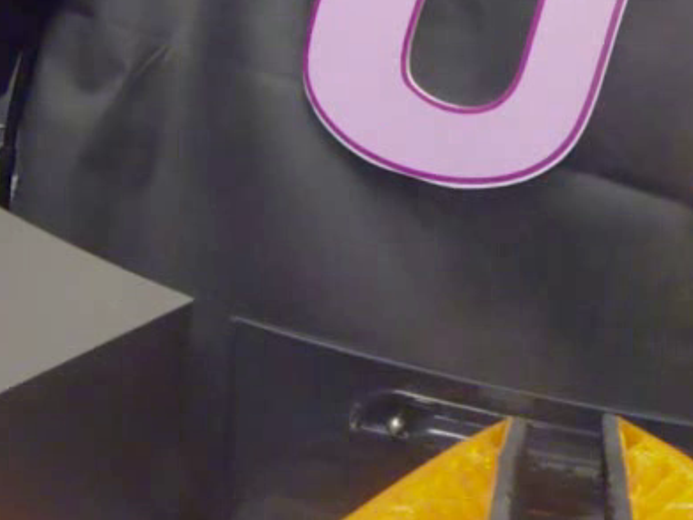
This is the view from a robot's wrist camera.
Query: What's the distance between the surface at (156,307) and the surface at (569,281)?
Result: 31.4 cm
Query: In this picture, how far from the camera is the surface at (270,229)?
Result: 55.1 cm
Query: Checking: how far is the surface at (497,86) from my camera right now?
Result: 42.5 cm
